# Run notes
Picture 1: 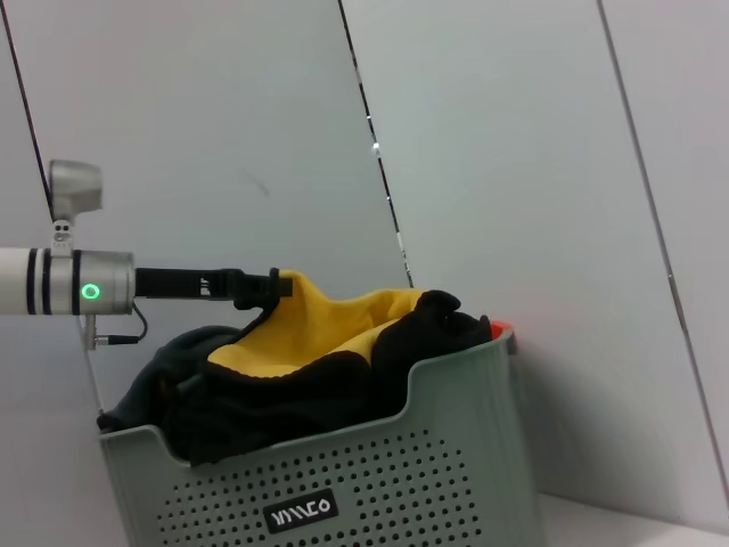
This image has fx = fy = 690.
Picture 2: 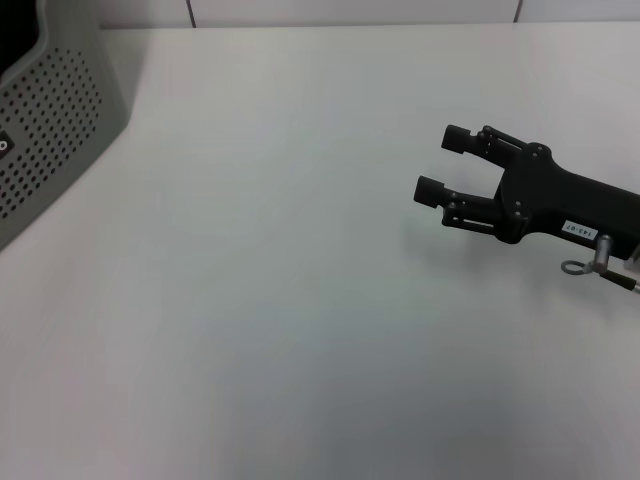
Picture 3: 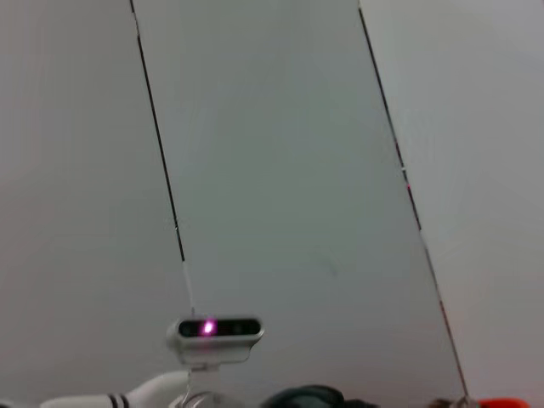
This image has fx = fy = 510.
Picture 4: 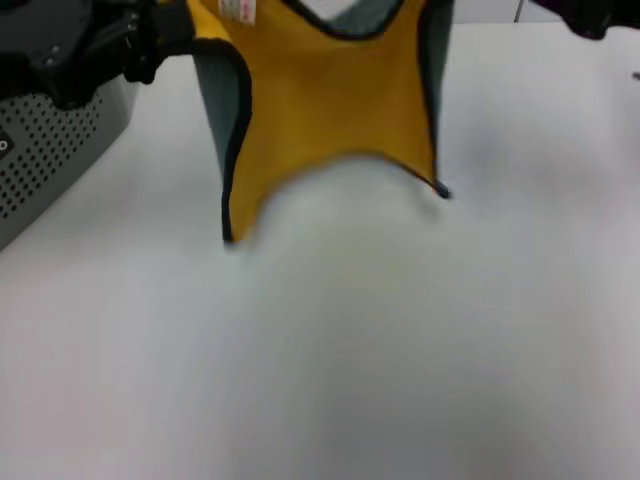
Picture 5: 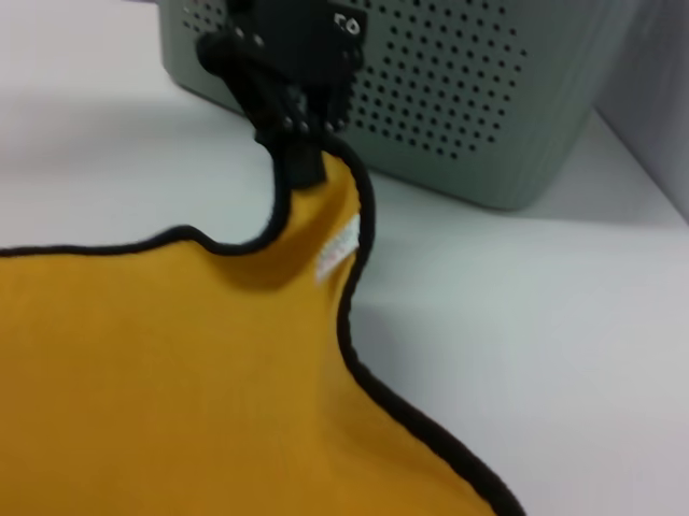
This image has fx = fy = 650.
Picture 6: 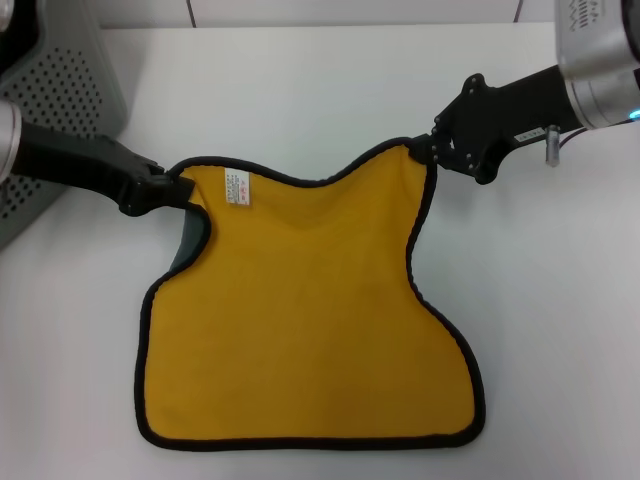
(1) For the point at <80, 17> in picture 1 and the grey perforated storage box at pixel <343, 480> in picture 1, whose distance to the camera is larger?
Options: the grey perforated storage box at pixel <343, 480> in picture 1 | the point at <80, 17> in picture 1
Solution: the point at <80, 17> in picture 1
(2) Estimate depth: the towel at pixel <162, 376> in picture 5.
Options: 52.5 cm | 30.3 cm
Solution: 30.3 cm
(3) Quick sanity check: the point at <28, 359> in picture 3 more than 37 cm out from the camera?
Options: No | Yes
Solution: Yes
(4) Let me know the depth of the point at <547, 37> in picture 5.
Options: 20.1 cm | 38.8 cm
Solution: 38.8 cm
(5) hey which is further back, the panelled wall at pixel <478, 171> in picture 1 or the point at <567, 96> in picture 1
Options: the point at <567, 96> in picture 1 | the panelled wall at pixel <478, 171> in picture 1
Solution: the panelled wall at pixel <478, 171> in picture 1
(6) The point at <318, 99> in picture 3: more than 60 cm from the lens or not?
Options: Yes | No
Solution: Yes
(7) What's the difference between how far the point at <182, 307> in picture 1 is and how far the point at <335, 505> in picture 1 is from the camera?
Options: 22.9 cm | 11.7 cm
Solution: 22.9 cm
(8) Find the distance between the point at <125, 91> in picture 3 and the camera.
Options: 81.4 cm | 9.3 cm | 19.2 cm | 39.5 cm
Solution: 81.4 cm
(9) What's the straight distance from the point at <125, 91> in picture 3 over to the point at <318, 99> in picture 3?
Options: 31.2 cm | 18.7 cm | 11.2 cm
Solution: 31.2 cm
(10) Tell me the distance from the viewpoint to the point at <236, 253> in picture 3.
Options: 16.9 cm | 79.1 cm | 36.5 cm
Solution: 79.1 cm
